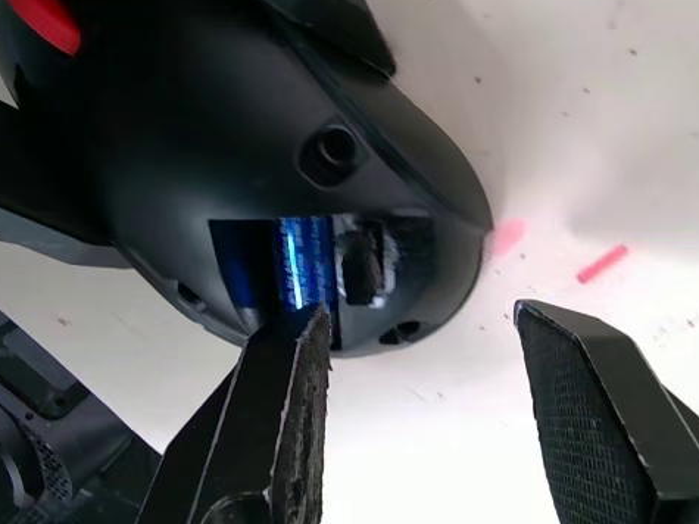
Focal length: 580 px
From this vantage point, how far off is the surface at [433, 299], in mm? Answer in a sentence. The z-distance from the camera to the surface at [433, 299] is 117 millimetres.
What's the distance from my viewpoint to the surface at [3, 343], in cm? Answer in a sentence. Along the camera's viewing axis, the surface at [3, 343] is 31.6 centimetres out.
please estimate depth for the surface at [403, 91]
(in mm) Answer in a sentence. In this image, the depth of the surface at [403, 91] is roughly 120 millimetres.
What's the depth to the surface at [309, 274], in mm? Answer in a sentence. In this image, the depth of the surface at [309, 274] is roughly 112 millimetres.
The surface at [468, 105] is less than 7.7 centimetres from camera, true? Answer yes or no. no
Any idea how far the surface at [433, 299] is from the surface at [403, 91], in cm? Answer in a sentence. The estimated distance from the surface at [403, 91] to the surface at [433, 299] is 4.3 centimetres.
